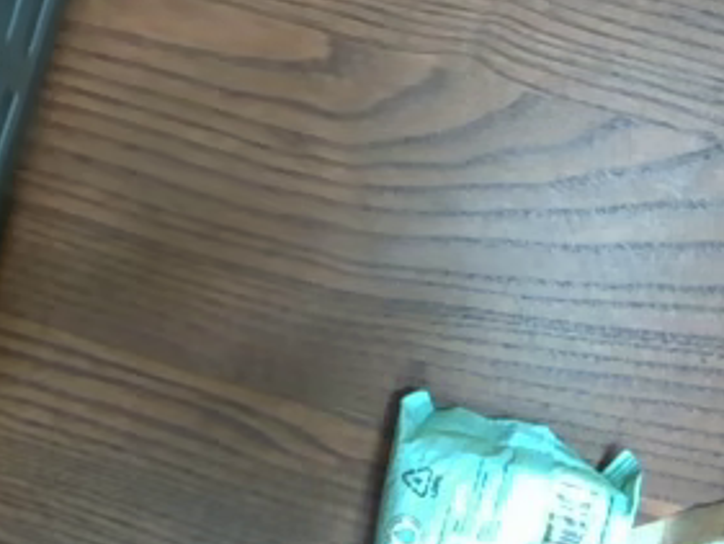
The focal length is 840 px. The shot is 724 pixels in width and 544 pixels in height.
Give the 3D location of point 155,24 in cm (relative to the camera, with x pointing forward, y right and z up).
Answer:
(28.0, -7.1, 8.4)

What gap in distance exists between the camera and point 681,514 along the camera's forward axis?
0.28 metres

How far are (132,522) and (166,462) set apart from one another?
2.4 cm

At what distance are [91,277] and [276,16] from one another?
0.11 m

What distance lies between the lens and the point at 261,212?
282 mm

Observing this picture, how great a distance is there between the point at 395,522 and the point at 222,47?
0.17 meters

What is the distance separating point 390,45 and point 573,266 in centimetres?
9.5

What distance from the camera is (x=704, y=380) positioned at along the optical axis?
284 mm

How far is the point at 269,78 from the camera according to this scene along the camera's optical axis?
0.28 metres

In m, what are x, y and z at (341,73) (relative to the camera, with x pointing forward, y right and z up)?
(0.281, -0.007, 0.066)

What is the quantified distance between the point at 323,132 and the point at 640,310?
0.395 ft

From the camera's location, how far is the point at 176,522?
285 millimetres

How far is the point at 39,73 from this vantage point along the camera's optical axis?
27.3 cm

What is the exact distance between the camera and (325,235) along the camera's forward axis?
0.926 ft

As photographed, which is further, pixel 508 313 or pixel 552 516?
pixel 508 313

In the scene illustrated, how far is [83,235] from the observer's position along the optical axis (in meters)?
0.28

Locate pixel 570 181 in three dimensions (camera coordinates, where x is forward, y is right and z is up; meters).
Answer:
(0.282, 0.068, 0.030)

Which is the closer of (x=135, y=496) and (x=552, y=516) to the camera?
(x=552, y=516)

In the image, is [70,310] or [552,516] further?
[70,310]

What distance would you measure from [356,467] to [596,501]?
3.03 inches

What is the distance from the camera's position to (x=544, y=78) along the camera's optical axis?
0.28m
